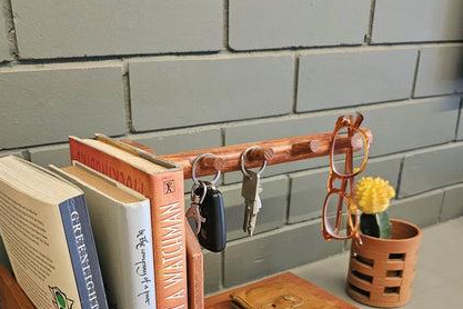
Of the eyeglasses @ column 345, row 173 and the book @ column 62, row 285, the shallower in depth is the book.
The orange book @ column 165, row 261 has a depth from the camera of 57.3 cm.
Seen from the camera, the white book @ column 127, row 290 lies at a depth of 56.5 cm.
